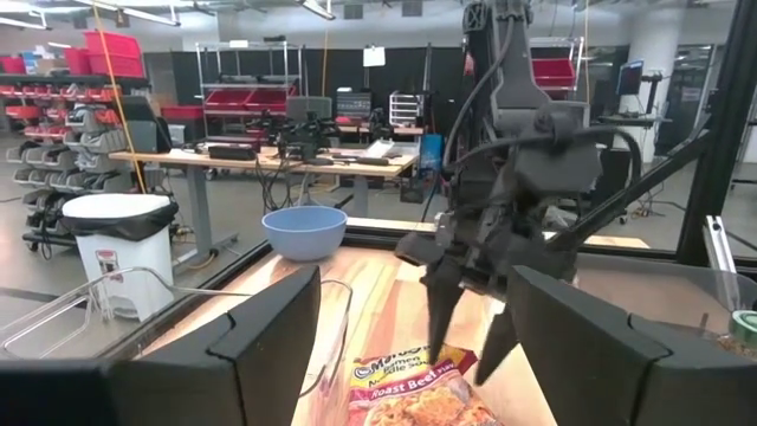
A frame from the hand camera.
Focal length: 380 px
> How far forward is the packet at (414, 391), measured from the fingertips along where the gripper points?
0.151 m
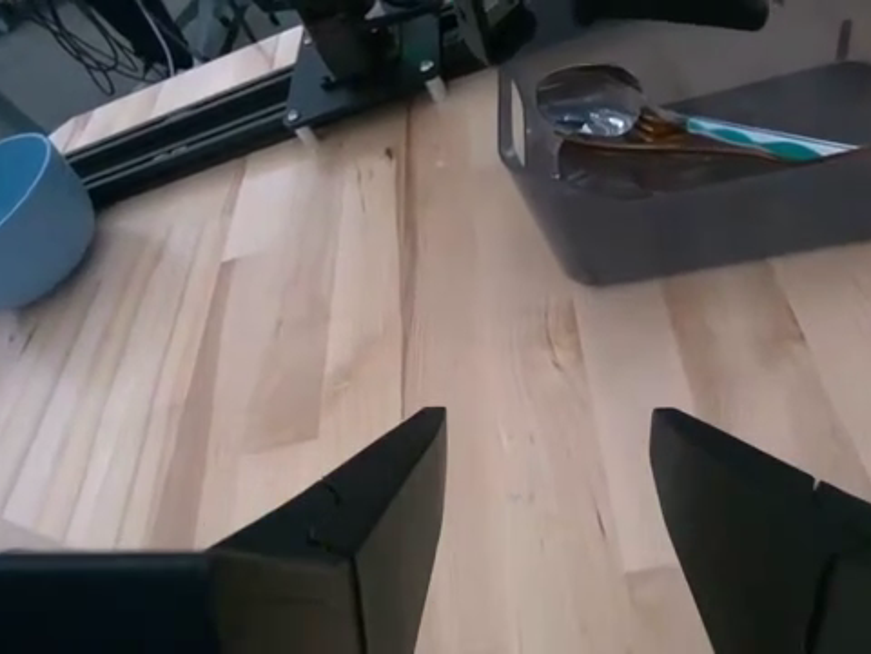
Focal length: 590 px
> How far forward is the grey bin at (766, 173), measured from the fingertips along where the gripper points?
0.139 m
